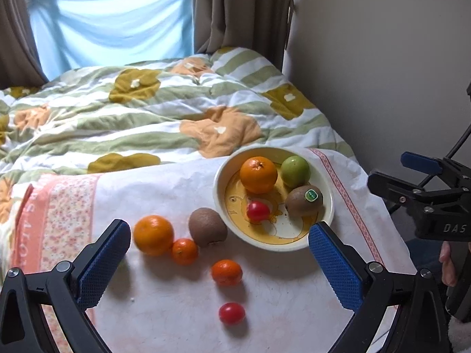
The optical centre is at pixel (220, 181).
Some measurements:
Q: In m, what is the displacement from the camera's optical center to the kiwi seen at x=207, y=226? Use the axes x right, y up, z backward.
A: [-0.017, -0.085, -0.269]
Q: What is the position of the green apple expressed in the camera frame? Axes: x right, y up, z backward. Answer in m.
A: [0.121, -0.012, -0.327]
